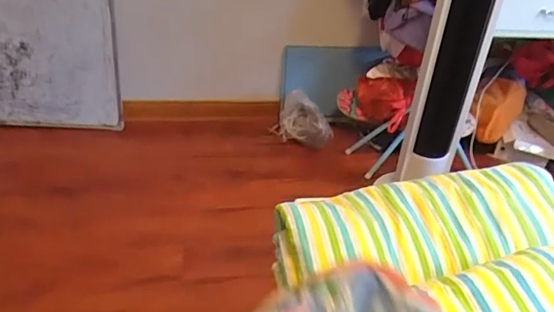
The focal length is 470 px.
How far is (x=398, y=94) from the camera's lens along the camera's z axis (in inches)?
70.10

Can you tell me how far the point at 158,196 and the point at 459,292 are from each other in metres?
1.298

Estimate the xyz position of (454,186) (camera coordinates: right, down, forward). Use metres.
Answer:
(0.327, 0.055, 0.849)

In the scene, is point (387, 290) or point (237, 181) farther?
point (237, 181)

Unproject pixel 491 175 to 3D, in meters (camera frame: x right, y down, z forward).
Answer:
(0.423, 0.038, 0.903)

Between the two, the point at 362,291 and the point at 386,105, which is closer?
the point at 362,291

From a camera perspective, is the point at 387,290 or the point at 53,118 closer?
the point at 387,290

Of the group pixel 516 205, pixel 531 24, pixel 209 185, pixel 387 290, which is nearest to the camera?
pixel 387 290

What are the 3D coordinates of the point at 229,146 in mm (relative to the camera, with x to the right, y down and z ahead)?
(-193, -43, 1927)

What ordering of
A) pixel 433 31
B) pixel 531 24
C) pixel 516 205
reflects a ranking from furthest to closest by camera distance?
pixel 531 24 > pixel 433 31 > pixel 516 205

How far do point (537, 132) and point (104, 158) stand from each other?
6.071 ft

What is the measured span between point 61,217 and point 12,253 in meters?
0.187

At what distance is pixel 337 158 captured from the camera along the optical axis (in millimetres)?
1895

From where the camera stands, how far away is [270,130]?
78.57 inches

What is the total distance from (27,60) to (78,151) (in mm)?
437

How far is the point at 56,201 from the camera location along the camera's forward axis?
1.778 m

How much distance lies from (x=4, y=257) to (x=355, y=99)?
1.408m

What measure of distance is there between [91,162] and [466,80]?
1444 mm

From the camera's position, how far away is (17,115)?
2.013 meters

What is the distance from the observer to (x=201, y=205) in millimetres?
1669

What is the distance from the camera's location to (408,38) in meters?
1.753

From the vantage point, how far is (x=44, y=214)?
68.67 inches

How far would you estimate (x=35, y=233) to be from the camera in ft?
5.612
